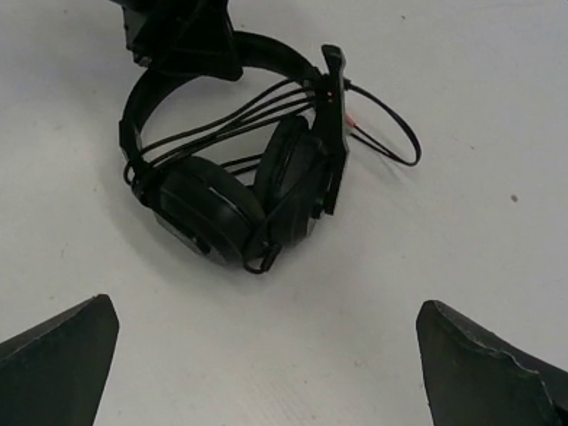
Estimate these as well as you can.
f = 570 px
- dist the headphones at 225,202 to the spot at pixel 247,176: 9 centimeters.
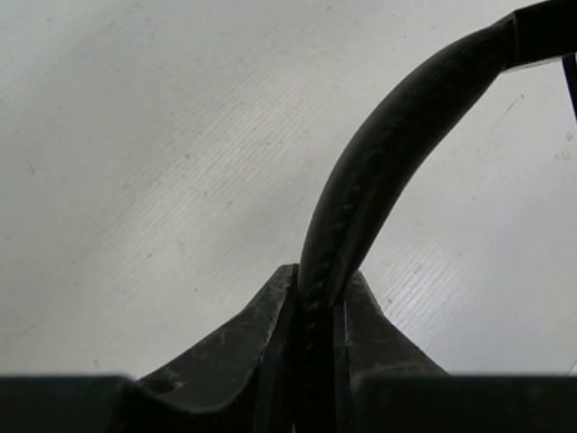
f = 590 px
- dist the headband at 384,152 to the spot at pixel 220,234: 26 centimeters.
